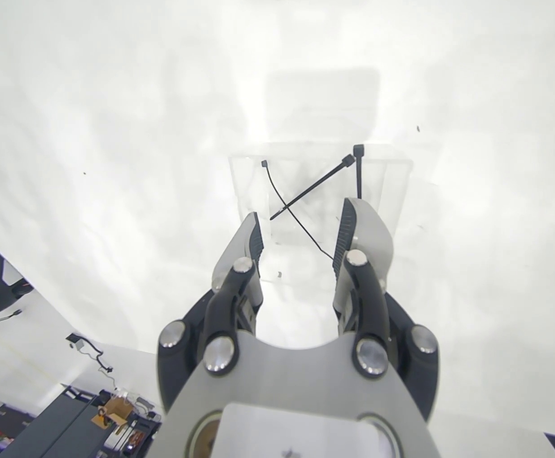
What distance is the surface at (134, 407) from the camera at?
Approximately 4.001 meters.
Checking: how far is the surface at (497, 196) from my camera right now?
Somewhere near 0.111 meters.
How far is the surface at (494, 71) from where the picture was taken?
The surface at (494, 71) sits about 0.084 meters away.
Straight-line distance, the surface at (288, 232) to the surface at (494, 71)?
Best guess: 0.158 meters.
distance from camera to the surface at (288, 232)?
Looks like 0.175 meters.
Is the distance from the camera to the surface at (483, 229) smaller than the distance from the camera to the surface at (138, 279)? Return a boolean.
True
In this picture, how far from the camera is the surface at (253, 105)?
Looks like 0.130 meters.
